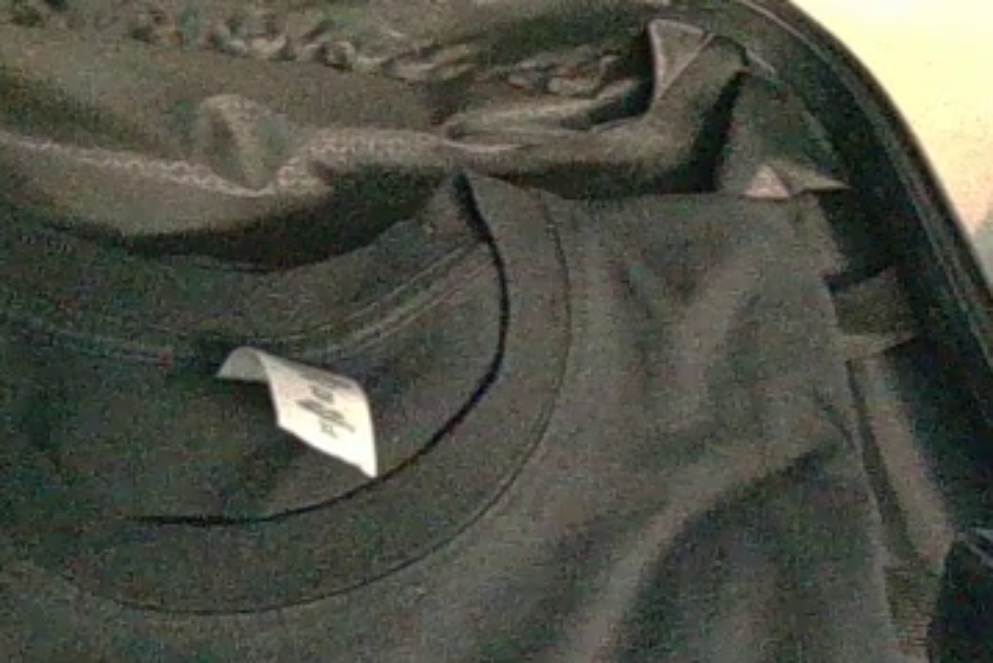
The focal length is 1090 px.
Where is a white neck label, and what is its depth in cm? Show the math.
Position in the image: (303, 406)
Opposite edges: (225, 358), (375, 436)
Size in the image = √((375 - 225)² + (436 - 358)²) = 169 px
True size ≈ 4.1 cm
Distance = focal length · true size / size in the image = 1090 · 4.1 / 169 = 26.4 cm
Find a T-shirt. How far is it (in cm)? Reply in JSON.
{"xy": [453, 642], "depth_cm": 24.8}
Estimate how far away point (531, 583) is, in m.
0.26
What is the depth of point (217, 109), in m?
0.33
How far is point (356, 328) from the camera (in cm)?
28.3
